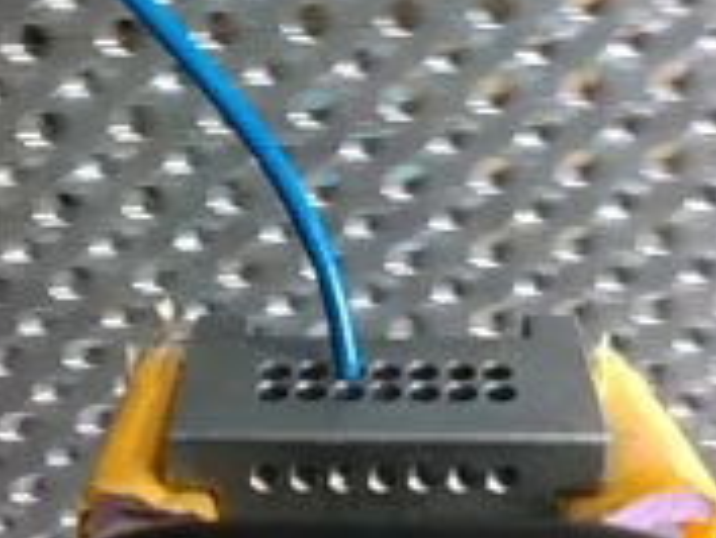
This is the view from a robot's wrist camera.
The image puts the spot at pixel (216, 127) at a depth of 10.8 inches.
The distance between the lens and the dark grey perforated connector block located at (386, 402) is 4.6 inches.
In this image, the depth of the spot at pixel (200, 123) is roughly 10.7 inches.
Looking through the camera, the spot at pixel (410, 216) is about 11.2 inches away.
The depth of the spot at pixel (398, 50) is 10.4 inches.
